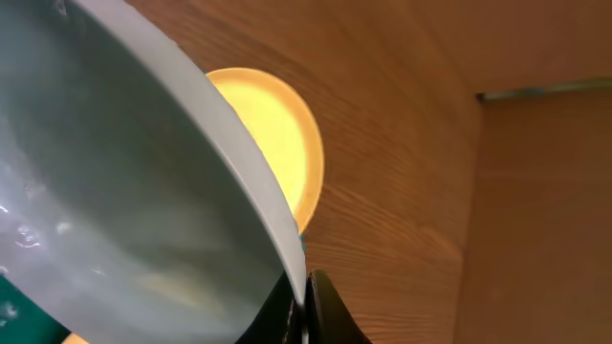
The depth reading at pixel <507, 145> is 75.1 centimetres.
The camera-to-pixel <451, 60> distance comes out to 68.9 centimetres.
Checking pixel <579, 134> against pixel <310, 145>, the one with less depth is pixel <310, 145>.
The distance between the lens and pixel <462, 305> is 72.3 centimetres.
